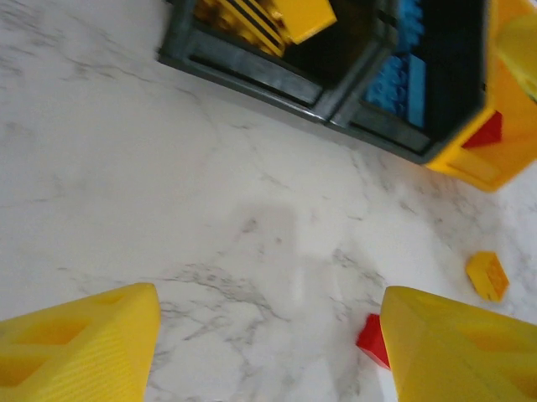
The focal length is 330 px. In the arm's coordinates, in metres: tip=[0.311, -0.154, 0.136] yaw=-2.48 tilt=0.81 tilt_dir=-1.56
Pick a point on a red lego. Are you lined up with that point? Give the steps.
Red lego: pixel (372, 342)
Spot straight below the gripper: (161, 264)
Gap right in the picture: about 0.168 m
Gap up in the picture: about -0.067 m
Picture right, in the arm's axes = (cos(yaw), sin(yaw)) = (cos(-2.48), sin(-2.48)) = (-0.789, -0.614)
Picture up, in the arm's axes = (-sin(yaw), cos(yaw)) = (0.614, -0.789)
Move = gap right * picture right + gap up * picture up = 0.168 * (-0.789, -0.614) + (-0.067) * (0.614, -0.789) = (-0.174, -0.050) m
Target = tip + move = (0.311, -0.154) + (-0.174, -0.050) = (0.137, -0.204) m
Distance to move = sqrt((-0.174)^2 + (-0.050)^2) = 0.181 m
Lined up (within 0.02 m)? 0.181 >= 0.02, so no
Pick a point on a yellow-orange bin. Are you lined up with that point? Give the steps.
Yellow-orange bin: pixel (503, 142)
Spot straight below the gripper: (161, 264)
Gap right in the picture: about 0.342 m
Gap up in the picture: about 0.120 m
Picture right, in the arm's axes = (cos(yaw), sin(yaw)) = (cos(-2.48), sin(-2.48)) = (-0.789, -0.614)
Picture up, in the arm's axes = (-sin(yaw), cos(yaw)) = (0.614, -0.789)
Move = gap right * picture right + gap up * picture up = 0.342 * (-0.789, -0.614) + 0.120 * (0.614, -0.789) = (-0.196, -0.305) m
Target = tip + move = (0.311, -0.154) + (-0.196, -0.305) = (0.115, -0.459) m
Distance to move = sqrt((-0.196)^2 + (-0.305)^2) = 0.363 m
Lined up (within 0.02 m)? 0.363 >= 0.02, so no
